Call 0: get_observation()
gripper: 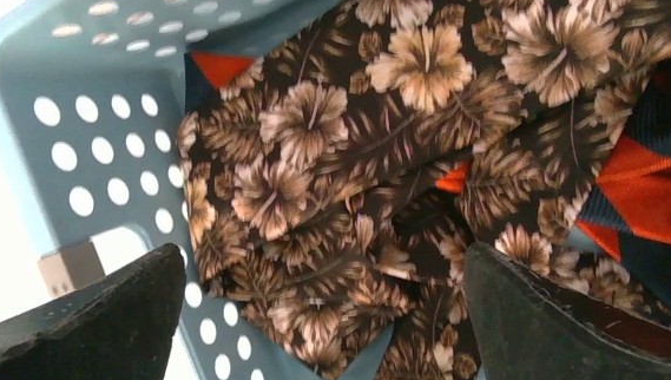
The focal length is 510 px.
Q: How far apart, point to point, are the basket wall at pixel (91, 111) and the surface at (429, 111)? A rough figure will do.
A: About 0.11 m
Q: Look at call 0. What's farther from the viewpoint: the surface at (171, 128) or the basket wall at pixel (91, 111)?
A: The surface at (171, 128)
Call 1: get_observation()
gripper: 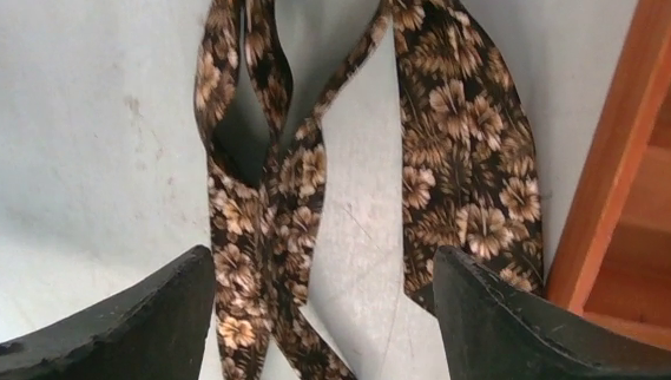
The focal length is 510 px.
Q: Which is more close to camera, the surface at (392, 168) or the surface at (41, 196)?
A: The surface at (392, 168)
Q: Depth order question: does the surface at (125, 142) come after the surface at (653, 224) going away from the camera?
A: Yep
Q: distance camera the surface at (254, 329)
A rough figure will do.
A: About 0.35 m
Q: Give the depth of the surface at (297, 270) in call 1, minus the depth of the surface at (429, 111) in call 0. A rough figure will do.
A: 0.17 m
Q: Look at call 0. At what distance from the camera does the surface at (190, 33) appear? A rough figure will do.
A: About 0.17 m
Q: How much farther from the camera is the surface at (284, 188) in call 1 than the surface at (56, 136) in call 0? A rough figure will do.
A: 0.12 m
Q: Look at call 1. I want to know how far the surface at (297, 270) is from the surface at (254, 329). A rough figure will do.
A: About 0.06 m
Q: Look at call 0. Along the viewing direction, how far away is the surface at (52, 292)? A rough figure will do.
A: About 0.14 m
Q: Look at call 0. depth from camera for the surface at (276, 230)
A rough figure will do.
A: About 0.17 m
